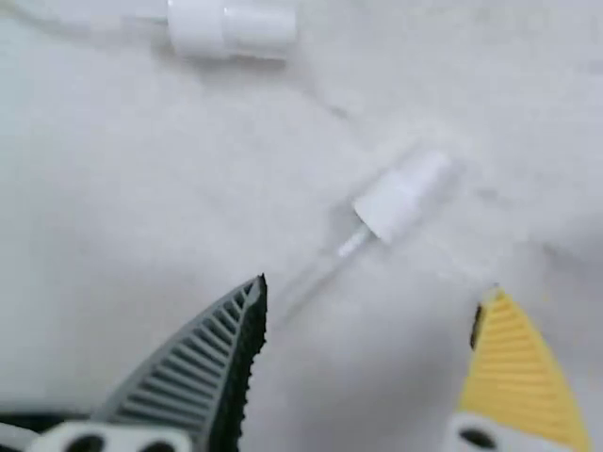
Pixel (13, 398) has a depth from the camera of 24 cm.
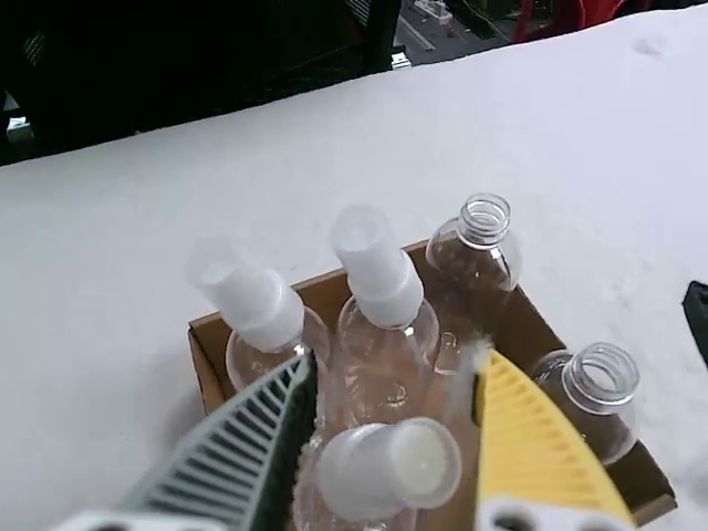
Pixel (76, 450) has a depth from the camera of 26 cm.
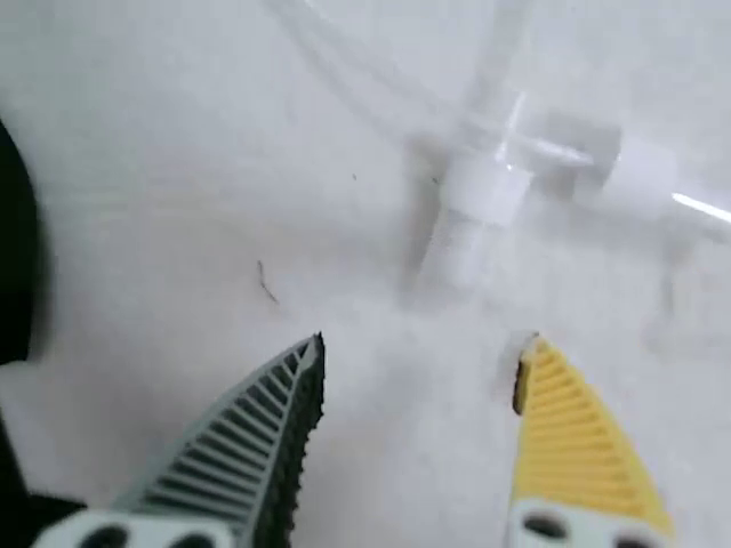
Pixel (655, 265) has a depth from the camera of 16 cm.
